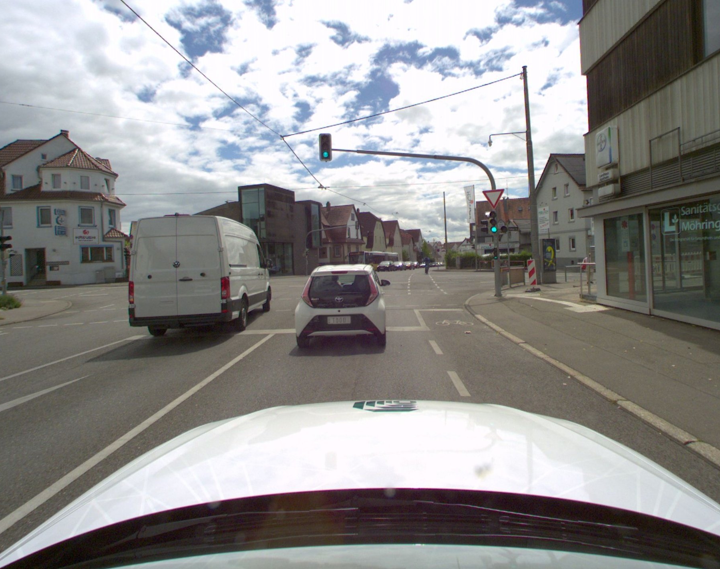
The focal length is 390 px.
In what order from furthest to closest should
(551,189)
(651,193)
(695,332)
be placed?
(551,189)
(651,193)
(695,332)

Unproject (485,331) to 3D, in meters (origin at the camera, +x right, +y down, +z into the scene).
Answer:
(2.66, 0.97, 8.10)

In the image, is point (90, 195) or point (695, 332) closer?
point (695, 332)

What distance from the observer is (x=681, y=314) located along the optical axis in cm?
709

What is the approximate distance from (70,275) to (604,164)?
40.2 m

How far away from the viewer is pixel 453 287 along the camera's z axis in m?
20.8

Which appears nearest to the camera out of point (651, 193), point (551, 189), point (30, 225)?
point (651, 193)

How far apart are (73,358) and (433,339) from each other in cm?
641

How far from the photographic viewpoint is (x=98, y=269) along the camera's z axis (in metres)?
36.0

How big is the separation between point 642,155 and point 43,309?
21709 mm

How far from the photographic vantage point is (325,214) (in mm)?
64257

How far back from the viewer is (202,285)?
7650mm

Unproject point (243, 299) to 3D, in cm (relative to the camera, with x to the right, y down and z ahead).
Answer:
(-272, 31, 941)

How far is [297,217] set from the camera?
48.0 metres

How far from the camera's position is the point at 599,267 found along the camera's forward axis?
977cm

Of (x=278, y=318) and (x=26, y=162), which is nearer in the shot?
(x=278, y=318)

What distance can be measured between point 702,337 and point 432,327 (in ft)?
15.4

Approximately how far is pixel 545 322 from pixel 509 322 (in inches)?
30.0

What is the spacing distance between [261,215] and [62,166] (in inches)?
674

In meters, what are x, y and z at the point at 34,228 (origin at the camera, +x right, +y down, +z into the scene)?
(-27.69, -4.81, 34.41)

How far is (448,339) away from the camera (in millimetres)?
7375

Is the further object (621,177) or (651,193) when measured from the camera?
(621,177)

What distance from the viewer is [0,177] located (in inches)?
1380
